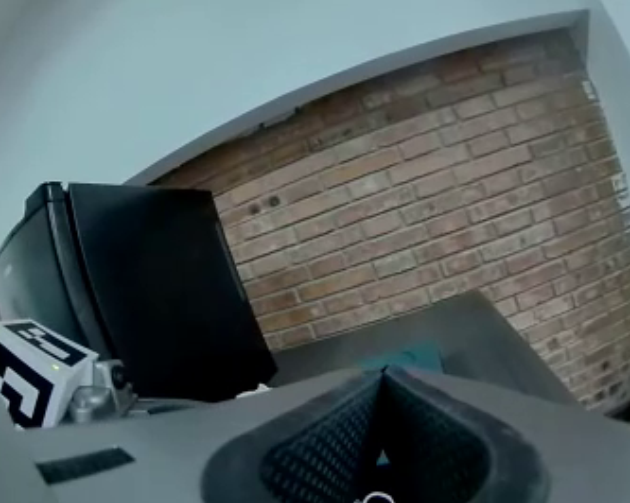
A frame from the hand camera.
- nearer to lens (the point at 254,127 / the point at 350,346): point at 350,346
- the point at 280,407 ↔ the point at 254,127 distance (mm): 918
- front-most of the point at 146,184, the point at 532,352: point at 532,352
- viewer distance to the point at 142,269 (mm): 466
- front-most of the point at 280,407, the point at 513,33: point at 280,407
